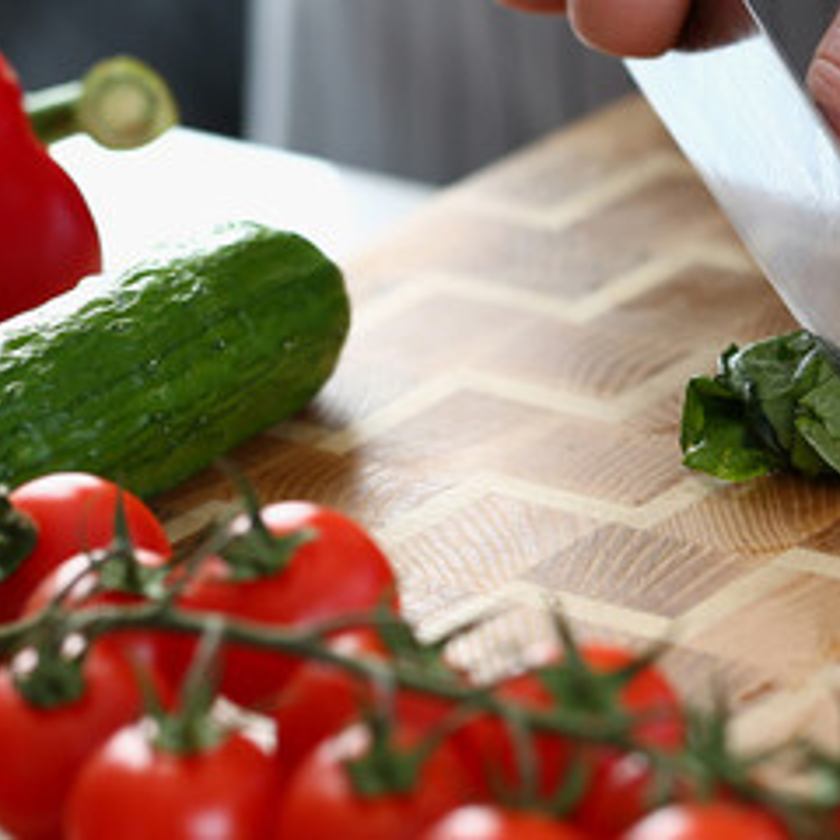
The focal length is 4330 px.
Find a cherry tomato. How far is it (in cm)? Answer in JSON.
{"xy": [292, 589], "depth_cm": 61.2}
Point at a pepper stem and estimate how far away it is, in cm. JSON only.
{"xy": [106, 106], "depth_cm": 77.5}
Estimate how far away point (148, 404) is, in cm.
69.0
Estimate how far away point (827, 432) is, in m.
0.686
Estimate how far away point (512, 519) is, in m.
0.696
